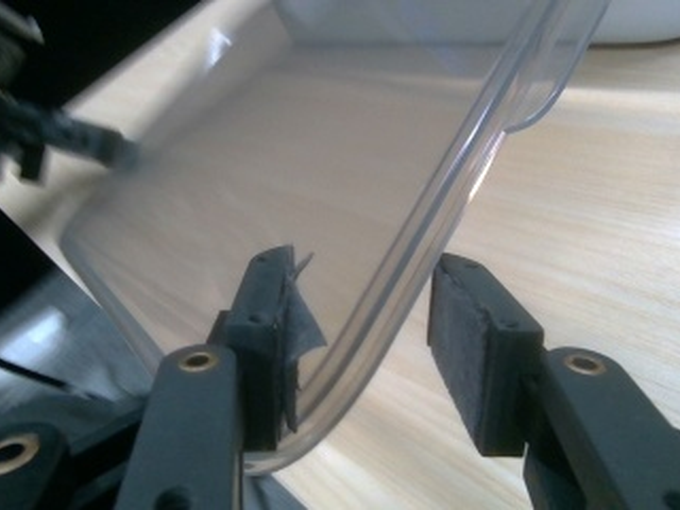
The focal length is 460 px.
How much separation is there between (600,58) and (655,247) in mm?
124

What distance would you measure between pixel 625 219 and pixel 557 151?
0.047 meters

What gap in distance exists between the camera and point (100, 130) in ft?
0.982

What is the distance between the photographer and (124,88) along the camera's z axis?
467 millimetres

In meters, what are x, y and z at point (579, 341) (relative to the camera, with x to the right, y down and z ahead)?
(0.077, 0.028, 0.152)

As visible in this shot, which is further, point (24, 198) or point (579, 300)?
point (24, 198)

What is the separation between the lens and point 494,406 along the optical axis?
0.244 feet

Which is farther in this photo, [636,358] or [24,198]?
[24,198]

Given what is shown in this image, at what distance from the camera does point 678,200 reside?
0.564 feet

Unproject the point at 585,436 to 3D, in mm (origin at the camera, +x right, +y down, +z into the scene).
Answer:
(29, 22, 56)

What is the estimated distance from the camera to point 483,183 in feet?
0.689

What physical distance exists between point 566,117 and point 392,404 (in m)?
0.156

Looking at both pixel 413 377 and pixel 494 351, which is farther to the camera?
pixel 413 377

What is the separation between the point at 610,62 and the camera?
23.2 centimetres

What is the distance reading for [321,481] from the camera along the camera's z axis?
151 millimetres

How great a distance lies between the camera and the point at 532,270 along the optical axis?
17.4 cm

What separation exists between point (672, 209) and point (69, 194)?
380 millimetres
